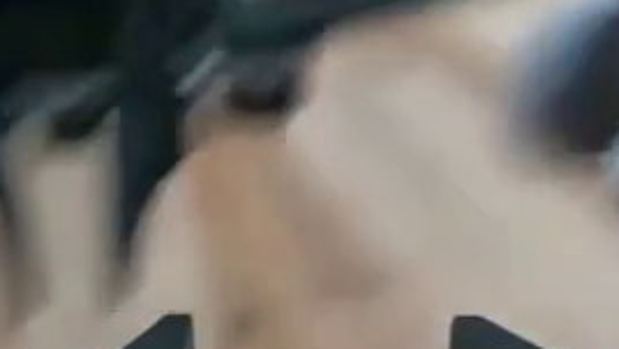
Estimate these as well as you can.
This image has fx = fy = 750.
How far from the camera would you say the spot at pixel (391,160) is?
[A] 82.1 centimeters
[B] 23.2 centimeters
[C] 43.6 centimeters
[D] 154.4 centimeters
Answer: C
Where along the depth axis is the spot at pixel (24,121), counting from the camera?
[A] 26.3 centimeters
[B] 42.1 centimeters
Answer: A
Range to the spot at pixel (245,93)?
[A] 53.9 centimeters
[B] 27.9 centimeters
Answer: A
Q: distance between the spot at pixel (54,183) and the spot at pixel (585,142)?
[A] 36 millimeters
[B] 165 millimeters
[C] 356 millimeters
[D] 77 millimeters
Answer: C
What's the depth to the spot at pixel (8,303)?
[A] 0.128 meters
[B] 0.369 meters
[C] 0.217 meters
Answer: B
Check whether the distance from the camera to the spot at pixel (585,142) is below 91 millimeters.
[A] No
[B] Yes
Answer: A
